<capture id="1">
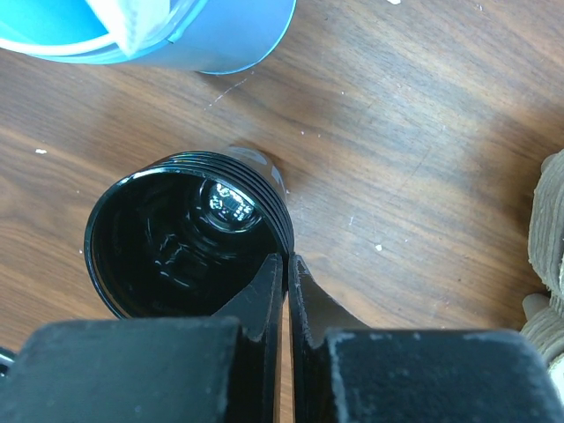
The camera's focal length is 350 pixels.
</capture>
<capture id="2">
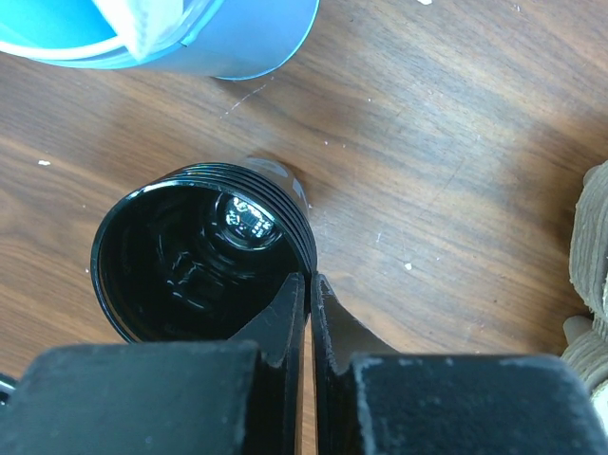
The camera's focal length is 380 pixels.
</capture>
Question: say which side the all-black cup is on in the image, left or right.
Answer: left

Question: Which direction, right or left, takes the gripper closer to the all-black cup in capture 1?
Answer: left

